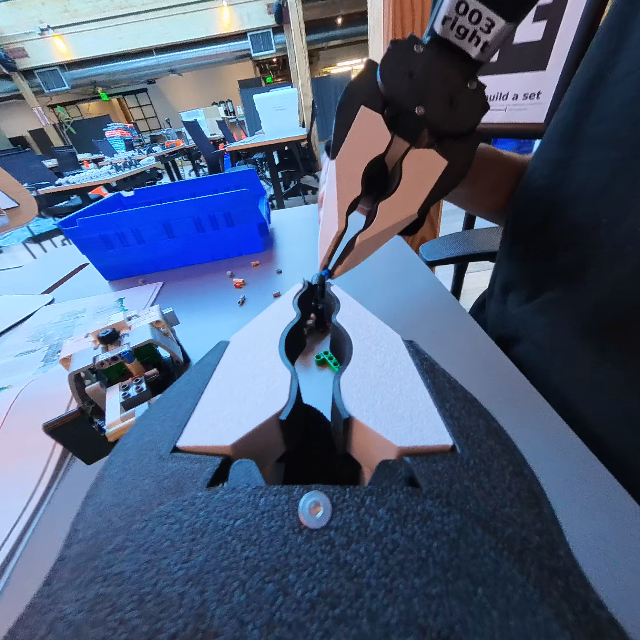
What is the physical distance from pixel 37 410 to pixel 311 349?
229 mm

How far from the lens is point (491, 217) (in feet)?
1.086

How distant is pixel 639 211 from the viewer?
0.166 meters

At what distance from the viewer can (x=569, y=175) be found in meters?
0.216

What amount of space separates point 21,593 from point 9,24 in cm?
897.4

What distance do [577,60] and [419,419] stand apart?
2.061 ft

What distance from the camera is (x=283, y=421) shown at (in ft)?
0.229

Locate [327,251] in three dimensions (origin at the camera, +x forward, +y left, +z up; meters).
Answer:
(0.160, -0.004, 0.040)

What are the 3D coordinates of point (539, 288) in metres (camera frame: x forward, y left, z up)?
(0.236, -0.188, 0.027)

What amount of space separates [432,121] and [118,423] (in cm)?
26.4

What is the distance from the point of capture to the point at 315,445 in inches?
7.10

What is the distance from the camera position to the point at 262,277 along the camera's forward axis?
39.7 centimetres

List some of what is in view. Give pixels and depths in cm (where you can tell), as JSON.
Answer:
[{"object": "partly built white truck", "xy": [122, 376]}, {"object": "blue bin", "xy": [169, 222], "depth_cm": 41.2}, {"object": "grey table", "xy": [401, 308], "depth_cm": 29.5}, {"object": "blue pin", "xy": [324, 273]}]

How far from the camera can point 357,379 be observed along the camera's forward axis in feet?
0.268

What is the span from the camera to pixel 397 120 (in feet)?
0.575

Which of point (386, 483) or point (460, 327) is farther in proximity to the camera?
point (460, 327)

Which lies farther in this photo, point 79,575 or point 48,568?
point 48,568

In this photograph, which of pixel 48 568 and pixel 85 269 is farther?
pixel 85 269
